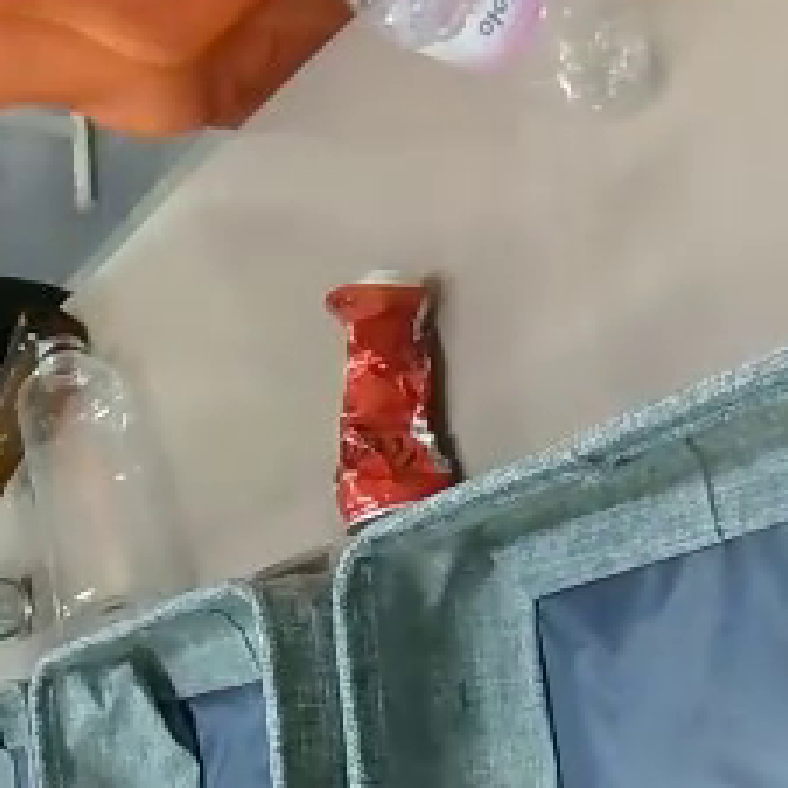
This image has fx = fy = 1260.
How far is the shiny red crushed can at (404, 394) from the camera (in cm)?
61.7
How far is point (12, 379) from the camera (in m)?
1.002
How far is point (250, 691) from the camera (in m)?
0.743
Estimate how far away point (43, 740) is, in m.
0.813
